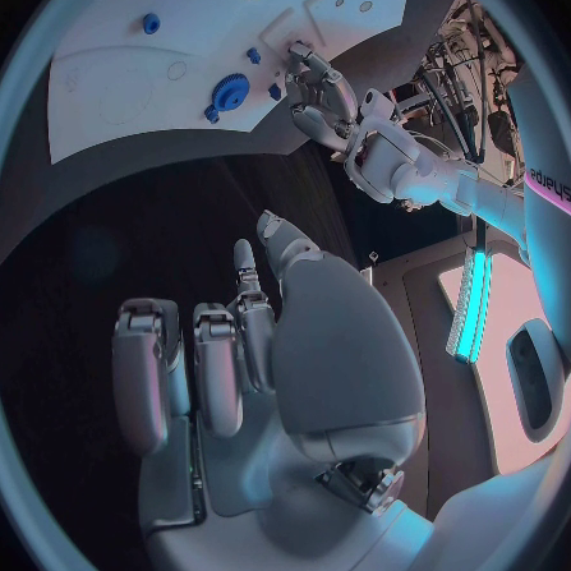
### Need depth of the surface at (x=431, y=245) from the camera. Roughly is fine.
7 feet.

### Estimate the real-world distance between the surface at (x=397, y=230) and the surface at (x=431, y=245). Roughly is fine.
2 feet.

### Need to know if the surface at (x=156, y=171) is further from the camera than the surface at (x=390, y=271).
No.

### Which is farther from the spot the photo was taken from, the surface at (x=409, y=309) or the surface at (x=221, y=106)?
The surface at (x=409, y=309).

### Next, the distance between the surface at (x=392, y=286) and the surface at (x=156, y=171). Roughly is fine.
9 feet.

### depth of the surface at (x=392, y=286)
Roughly is fine.
8 feet.

### Could you check if the surface at (x=397, y=230) is closer to the camera than 4 feet?
No.

### How far apart, point to point, are the surface at (x=221, y=106) and the surface at (x=390, y=271)? Roughly is fine.
10 feet.

